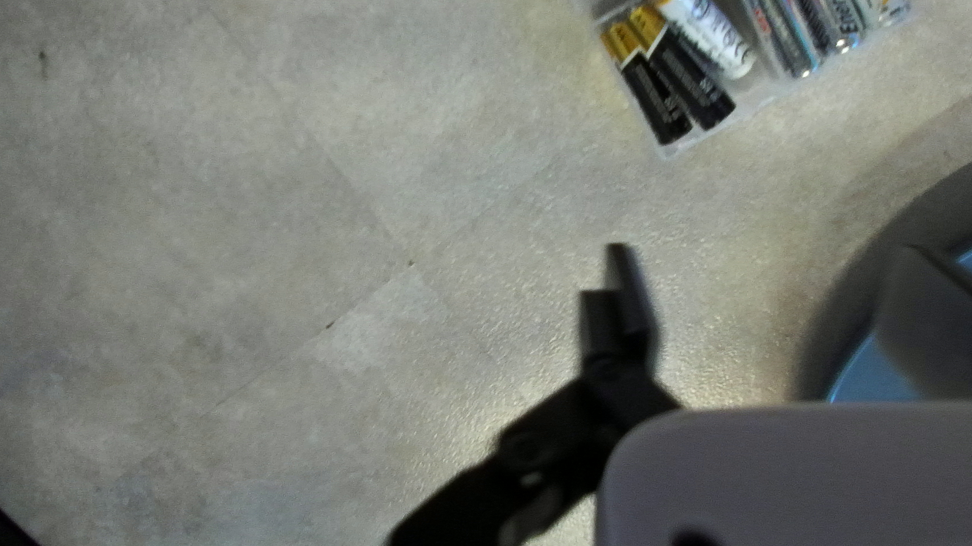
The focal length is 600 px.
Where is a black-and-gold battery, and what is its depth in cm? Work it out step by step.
Position in the image: (705, 99)
Edges: (631, 12), (722, 120)
Apparent size = √((722 − 631)² + (120 − 12)²) = 141 px
Physical size ≈ 4.9 cm
Depth = focal length × physical size / apparent size = 600 × 4.9 / 141 = 20.9 cm
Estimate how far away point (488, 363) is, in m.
0.283
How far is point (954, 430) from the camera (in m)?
0.077
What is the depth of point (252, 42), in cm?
24.8
